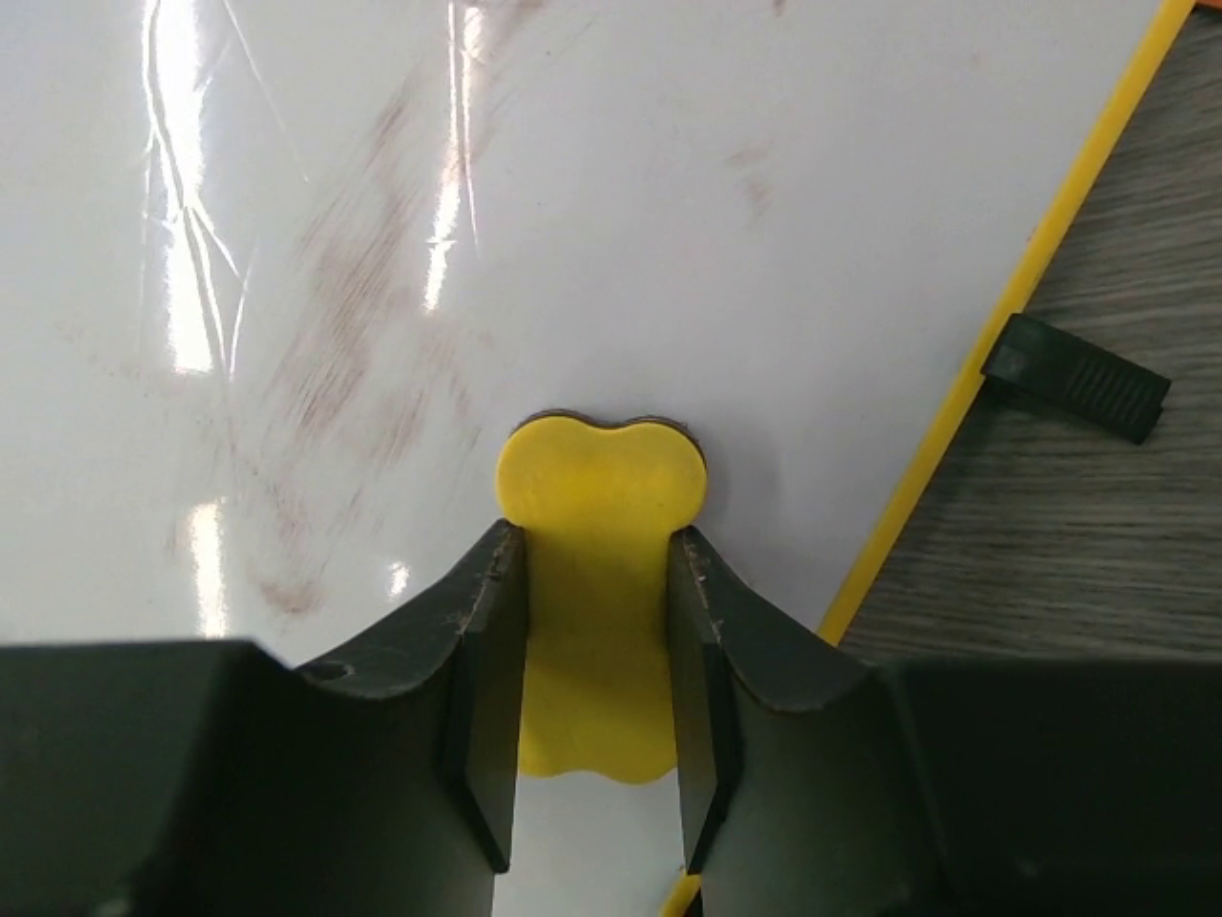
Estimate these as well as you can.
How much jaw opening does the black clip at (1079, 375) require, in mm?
It's about 13 millimeters across.

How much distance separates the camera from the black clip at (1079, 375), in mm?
Close to 142 millimeters.

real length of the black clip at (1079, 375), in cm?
Probably 3 centimeters.

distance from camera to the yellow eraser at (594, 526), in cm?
Around 13 centimeters.

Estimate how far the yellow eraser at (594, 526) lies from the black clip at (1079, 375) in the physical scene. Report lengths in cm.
They're about 10 centimeters apart.

